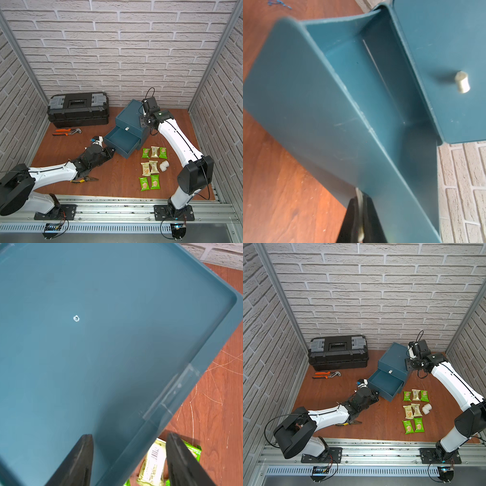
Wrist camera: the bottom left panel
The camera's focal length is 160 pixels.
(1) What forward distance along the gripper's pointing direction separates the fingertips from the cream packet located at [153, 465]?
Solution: 107 mm from the fingertips.
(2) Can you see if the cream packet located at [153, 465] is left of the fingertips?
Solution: No.
